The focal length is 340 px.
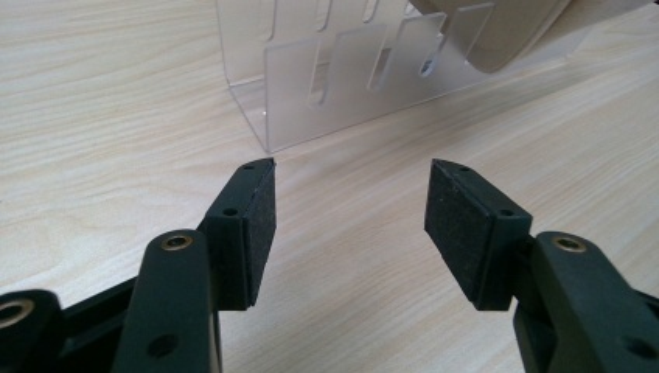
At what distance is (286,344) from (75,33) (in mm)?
257

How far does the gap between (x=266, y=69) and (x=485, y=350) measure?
0.515ft

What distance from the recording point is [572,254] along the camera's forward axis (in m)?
0.068

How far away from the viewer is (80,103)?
0.657ft

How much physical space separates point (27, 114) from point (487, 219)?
24.2 centimetres

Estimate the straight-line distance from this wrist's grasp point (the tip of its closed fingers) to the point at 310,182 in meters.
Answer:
0.082

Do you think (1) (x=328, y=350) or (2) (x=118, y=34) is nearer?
(1) (x=328, y=350)

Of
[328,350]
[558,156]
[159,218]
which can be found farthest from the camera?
[558,156]

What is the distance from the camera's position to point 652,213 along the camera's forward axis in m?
0.208

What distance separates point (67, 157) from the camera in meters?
0.177

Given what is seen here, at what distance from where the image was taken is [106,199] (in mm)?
167

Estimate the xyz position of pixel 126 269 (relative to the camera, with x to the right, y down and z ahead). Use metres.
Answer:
(-0.090, 0.037, 0.148)

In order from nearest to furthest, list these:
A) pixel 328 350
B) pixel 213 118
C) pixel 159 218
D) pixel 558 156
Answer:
pixel 328 350 < pixel 159 218 < pixel 213 118 < pixel 558 156

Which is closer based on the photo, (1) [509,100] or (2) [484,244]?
(2) [484,244]

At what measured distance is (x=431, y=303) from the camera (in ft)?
0.517

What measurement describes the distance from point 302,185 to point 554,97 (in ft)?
0.725

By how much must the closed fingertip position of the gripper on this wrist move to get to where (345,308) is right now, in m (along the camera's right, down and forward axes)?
(0.003, 0.059, 0.044)

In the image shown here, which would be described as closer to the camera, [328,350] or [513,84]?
[328,350]

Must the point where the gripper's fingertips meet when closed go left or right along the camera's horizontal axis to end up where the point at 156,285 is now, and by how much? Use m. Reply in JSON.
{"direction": "left", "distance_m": 0.036}

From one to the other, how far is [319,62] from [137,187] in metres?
0.112

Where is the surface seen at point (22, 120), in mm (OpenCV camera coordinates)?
(-172, -37, 188)

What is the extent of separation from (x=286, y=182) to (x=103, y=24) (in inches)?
7.67

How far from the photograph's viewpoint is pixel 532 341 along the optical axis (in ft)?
0.221

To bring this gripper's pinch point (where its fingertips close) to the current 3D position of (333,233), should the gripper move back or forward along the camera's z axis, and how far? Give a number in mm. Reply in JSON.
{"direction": "forward", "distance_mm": 64}

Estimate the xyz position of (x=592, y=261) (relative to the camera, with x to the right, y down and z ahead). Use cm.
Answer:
(5.1, 1.5, 6.5)

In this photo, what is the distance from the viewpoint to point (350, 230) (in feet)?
0.571

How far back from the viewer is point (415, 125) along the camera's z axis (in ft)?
0.741
